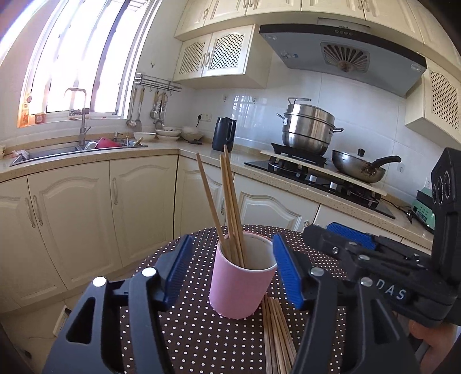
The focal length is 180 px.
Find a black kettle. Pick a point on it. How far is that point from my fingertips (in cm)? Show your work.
Where the fingertips would meet: at (231, 238), depth ~ 13.1 cm
Black kettle: at (224, 133), depth ~ 108.1 cm
Forward = object depth - fingertip depth = 108.1 - 13.1 = 95.0 cm
Right of the fingertips ~ -4.6 cm
Down from the fingertips ~ -40.5 cm
Straight-line distance = sqrt(forward**2 + right**2 + down**2) = sqrt(95.0**2 + (-4.6)**2 + (-40.5)**2) = 103.4 cm
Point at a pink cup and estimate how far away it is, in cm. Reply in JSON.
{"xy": [239, 285], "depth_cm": 18.5}
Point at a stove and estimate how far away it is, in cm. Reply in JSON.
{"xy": [317, 175], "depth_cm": 73.3}
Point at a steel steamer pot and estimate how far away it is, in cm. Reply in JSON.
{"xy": [310, 129], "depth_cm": 75.1}
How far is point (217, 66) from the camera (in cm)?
100.3
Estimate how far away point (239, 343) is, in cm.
16.7
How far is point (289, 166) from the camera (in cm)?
85.4
